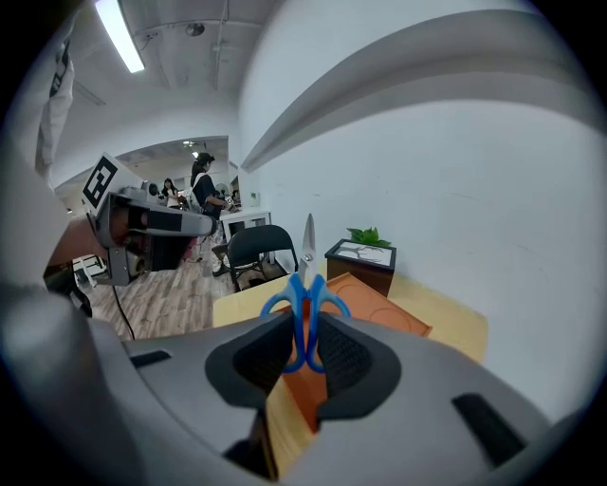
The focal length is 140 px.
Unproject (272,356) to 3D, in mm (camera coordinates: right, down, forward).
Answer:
(-20, 68, 71)

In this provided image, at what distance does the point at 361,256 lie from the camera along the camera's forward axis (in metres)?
0.420

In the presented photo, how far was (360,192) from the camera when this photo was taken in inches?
23.03

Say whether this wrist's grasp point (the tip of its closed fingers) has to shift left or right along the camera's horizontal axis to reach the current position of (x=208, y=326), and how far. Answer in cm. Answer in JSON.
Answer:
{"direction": "left", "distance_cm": 88.9}

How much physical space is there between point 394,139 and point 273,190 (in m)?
1.384

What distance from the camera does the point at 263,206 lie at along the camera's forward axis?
2132 mm

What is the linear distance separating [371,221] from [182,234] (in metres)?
0.612

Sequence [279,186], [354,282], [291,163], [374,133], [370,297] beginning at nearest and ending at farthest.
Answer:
[370,297], [354,282], [374,133], [291,163], [279,186]

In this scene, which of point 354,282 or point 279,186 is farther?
point 279,186

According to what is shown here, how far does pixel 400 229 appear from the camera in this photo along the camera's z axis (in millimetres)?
466

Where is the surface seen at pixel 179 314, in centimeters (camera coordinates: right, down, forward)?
(-132.2, 76.0, 111.7)

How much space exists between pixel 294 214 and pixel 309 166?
45.7 centimetres

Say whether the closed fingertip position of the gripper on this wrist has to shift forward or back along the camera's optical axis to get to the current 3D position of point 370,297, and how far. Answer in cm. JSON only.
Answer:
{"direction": "forward", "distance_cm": 20.2}

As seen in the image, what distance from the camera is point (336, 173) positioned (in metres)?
0.684

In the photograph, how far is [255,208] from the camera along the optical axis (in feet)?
6.923

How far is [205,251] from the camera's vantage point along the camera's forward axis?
2596mm

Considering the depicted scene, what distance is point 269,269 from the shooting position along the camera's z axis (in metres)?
2.067

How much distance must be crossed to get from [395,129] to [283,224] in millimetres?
1303

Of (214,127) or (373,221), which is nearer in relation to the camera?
(373,221)

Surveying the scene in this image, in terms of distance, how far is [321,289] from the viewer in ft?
0.400

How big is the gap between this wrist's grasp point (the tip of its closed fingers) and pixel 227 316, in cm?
37.4

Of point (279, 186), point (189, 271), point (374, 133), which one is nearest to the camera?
point (374, 133)

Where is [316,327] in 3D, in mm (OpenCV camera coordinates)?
(8, 66, 100)

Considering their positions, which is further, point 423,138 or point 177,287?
point 177,287

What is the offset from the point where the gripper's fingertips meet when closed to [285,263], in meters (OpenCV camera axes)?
(-0.256, 0.228, 1.774)

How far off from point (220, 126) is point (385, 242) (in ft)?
10.955

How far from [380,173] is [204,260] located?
9.142ft
